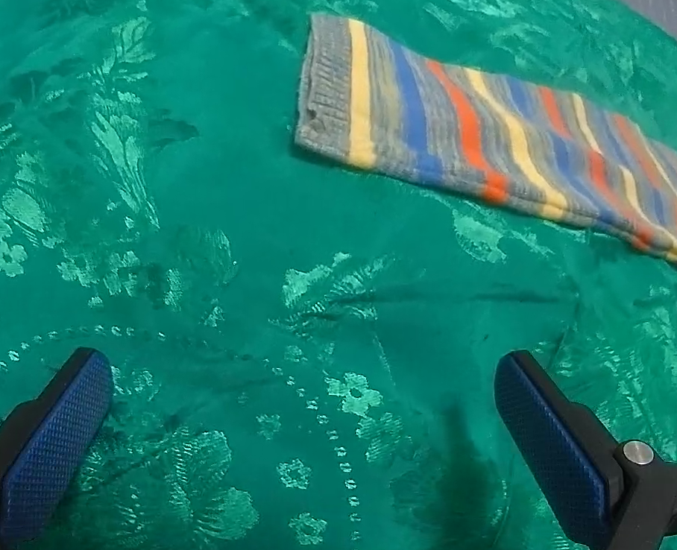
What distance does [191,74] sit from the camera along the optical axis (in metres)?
0.175

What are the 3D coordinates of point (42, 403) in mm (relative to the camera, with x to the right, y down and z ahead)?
(-58, 27, 76)

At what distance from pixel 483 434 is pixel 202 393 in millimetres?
82

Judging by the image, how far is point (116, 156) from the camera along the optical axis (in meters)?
0.140

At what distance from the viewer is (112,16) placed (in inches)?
7.03

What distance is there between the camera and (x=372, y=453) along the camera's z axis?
11.8cm

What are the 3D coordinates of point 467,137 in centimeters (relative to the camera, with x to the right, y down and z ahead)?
(6.1, -6.3, 20.4)

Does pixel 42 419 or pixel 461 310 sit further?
pixel 461 310

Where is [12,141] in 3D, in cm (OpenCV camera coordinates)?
(-11.3, -4.4, 12.7)

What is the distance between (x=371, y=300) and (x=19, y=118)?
0.462 feet

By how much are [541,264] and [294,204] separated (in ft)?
0.329

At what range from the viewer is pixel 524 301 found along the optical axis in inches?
6.30

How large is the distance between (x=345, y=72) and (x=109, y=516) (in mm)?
198

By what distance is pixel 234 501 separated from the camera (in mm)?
103

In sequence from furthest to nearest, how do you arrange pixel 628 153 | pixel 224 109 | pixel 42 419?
1. pixel 628 153
2. pixel 224 109
3. pixel 42 419

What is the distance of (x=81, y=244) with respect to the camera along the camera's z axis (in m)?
0.121

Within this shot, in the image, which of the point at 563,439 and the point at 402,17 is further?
the point at 402,17

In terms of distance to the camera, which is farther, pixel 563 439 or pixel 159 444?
pixel 159 444

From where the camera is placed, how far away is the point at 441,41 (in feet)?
0.868

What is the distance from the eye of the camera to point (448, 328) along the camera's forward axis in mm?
145

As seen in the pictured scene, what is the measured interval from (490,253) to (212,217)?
100mm

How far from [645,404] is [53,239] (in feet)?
0.722

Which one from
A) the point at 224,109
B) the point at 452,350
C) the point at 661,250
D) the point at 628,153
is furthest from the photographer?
the point at 628,153
